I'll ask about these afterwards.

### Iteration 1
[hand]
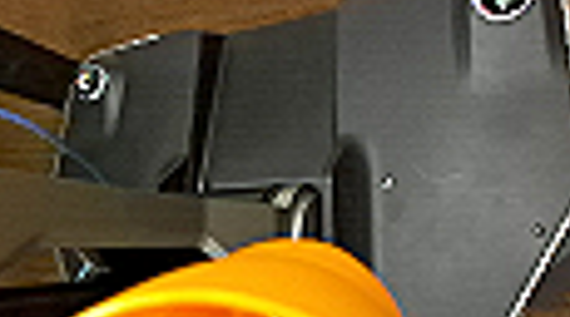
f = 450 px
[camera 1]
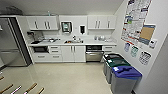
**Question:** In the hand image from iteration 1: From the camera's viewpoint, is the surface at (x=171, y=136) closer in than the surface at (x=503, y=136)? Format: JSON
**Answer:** {"estimate": false}


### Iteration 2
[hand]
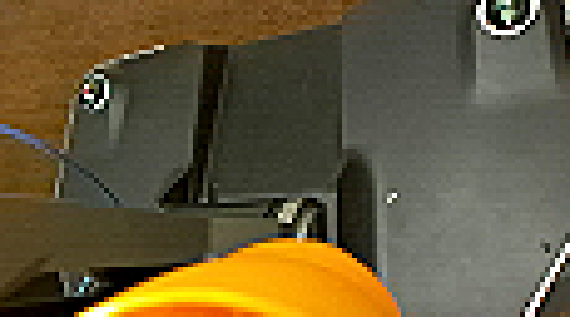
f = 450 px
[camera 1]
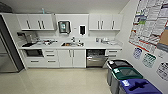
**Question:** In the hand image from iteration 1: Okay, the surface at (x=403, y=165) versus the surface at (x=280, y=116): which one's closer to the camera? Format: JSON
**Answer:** {"estimate": "surface at (x=403, y=165)"}

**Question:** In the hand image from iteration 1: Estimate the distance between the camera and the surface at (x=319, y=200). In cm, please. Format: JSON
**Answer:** {"estimate_cm": 40.7}

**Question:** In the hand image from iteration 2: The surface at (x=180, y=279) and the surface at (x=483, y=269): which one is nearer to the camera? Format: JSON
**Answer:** {"estimate": "surface at (x=180, y=279)"}

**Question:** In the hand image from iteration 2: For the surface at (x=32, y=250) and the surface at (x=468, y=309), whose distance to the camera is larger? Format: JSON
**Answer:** {"estimate": "surface at (x=468, y=309)"}

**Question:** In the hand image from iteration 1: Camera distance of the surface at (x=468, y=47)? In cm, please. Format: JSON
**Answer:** {"estimate_cm": 43.2}

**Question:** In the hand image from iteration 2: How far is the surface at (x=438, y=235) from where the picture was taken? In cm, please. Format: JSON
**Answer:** {"estimate_cm": 40.1}

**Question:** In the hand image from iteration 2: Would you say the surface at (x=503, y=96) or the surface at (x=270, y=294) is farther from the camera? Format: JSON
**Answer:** {"estimate": "surface at (x=503, y=96)"}

